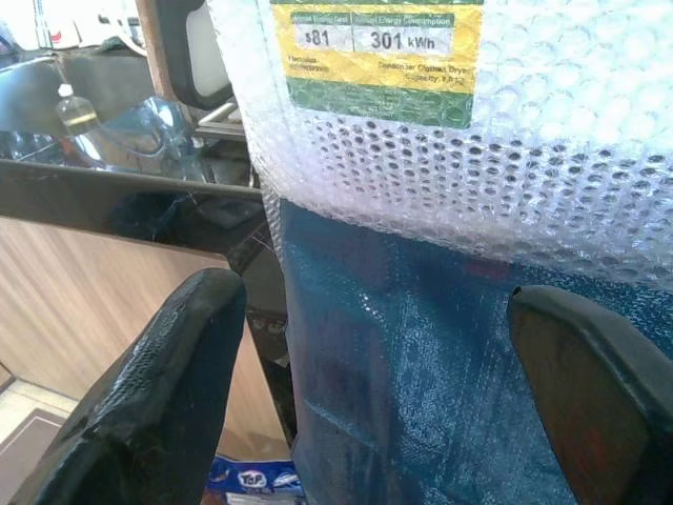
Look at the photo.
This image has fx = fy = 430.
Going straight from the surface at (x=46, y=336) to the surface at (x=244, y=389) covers 18.5 in.
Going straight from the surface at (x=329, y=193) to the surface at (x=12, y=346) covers 39.1 in.
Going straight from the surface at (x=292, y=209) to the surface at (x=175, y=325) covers 7.8 in.
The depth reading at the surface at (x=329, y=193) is 8.8 in.
